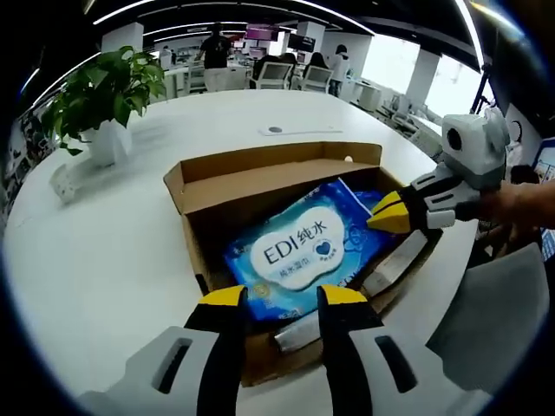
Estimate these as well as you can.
What's the camera depth reading for pixel (273, 280)?
A: 16.5 cm
B: 32.8 cm
C: 8.4 cm
D: 4.2 cm
=> A
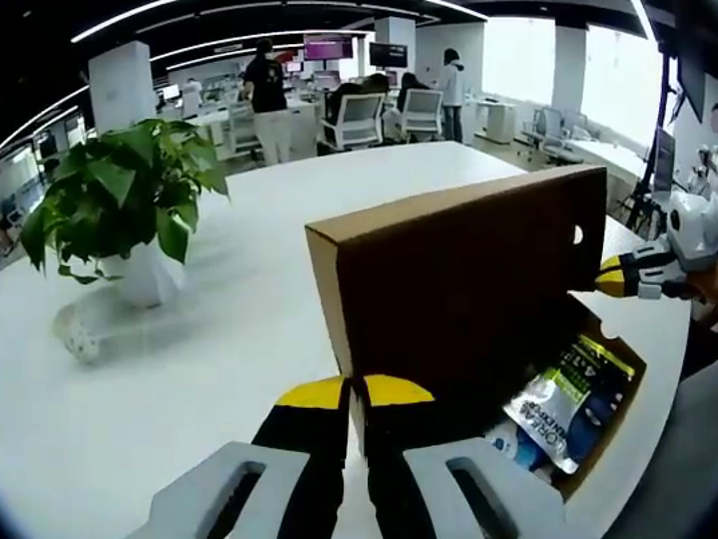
What's the camera depth reading for pixel (392, 114)?
A: 152.2 cm
B: 308.9 cm
=> B
